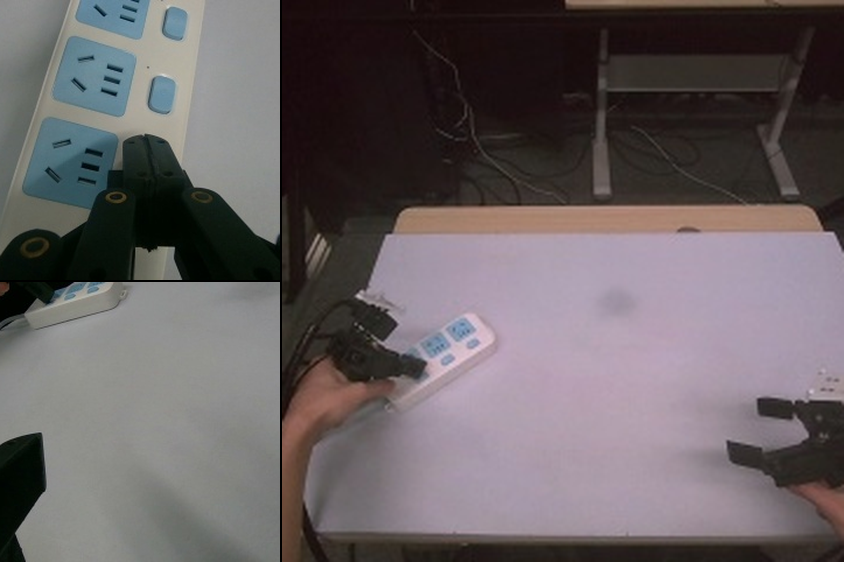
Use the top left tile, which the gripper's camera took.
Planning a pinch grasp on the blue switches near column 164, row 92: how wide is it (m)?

0.013 m

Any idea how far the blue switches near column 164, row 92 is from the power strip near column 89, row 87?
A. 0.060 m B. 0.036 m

B.

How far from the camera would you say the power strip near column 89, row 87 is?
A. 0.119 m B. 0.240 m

A.

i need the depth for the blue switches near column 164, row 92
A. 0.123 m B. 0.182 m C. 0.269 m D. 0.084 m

A.

